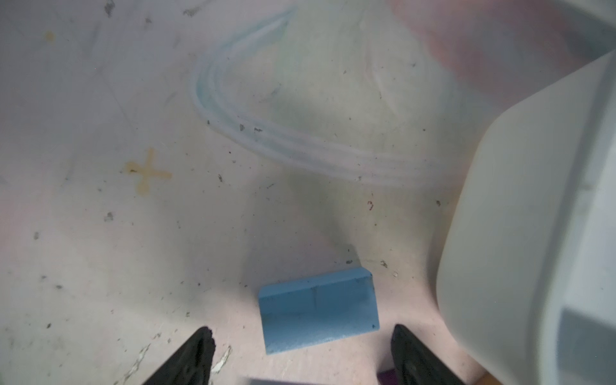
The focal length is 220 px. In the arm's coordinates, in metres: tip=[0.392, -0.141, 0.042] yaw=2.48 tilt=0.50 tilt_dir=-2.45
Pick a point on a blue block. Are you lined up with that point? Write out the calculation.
Blue block: at (319, 309)
Going straight down, the gripper lands at: (297, 311)
Gap right in the image ≈ 0.012 m
Gap up in the image ≈ 0.001 m
Image right, in the arm's axes = (cos(yaw), sin(yaw)) = (cos(2.48), sin(2.48)) = (-0.789, 0.614)
Image up, in the arm's axes = (-sin(yaw), cos(yaw)) = (-0.614, -0.789)
Move = gap right · image right + gap up · image up = 0.012 · (-0.789, 0.614) + 0.001 · (-0.614, -0.789) = (-0.010, 0.007) m
New position = tip + move = (0.392, -0.141) + (-0.010, 0.007) = (0.382, -0.134) m
Distance to move = √((-0.010)² + 0.007²) = 0.012 m
Lined up (within 0.02 m)? 0.012 < 0.02, so yes
